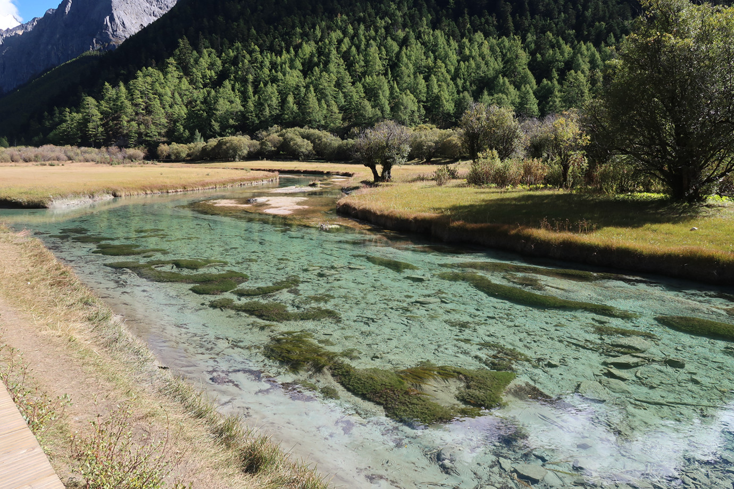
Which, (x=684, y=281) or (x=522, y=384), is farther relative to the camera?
(x=684, y=281)

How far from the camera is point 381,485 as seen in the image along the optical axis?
693 centimetres

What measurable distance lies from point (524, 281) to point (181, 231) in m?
23.8

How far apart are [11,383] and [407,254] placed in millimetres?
19710

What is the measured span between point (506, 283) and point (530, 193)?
22070 millimetres

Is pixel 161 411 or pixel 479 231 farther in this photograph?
pixel 479 231

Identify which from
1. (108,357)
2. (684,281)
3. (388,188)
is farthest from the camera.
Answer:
(388,188)

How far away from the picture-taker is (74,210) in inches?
1634

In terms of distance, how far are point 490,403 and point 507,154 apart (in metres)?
53.7

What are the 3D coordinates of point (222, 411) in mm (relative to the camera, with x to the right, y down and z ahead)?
(-3028, 3508, 8695)

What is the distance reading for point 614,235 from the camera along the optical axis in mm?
21969

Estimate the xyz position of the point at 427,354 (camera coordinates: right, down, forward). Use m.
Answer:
(1.70, 3.10, 11.71)

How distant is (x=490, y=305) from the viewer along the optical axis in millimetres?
15625

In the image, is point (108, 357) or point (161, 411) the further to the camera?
point (108, 357)

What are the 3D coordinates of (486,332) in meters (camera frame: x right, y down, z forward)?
(3.83, 2.81, 13.26)

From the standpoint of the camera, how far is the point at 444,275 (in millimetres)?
19672

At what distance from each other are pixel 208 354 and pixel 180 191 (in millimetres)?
53971

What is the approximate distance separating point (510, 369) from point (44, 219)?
131ft

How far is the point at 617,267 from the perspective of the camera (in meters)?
20.2

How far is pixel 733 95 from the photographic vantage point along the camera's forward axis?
23.1m

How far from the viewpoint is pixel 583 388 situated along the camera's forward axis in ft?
32.9

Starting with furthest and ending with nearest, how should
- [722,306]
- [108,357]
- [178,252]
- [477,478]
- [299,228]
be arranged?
[299,228]
[178,252]
[722,306]
[108,357]
[477,478]

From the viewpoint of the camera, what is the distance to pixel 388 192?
44438mm
